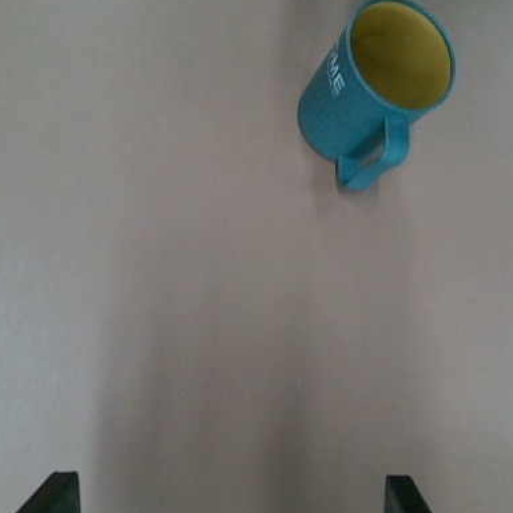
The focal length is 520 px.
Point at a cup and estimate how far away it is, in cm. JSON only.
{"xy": [357, 128], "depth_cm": 36.0}
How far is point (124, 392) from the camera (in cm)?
33.5
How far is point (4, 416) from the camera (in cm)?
31.2
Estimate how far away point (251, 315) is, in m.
0.370
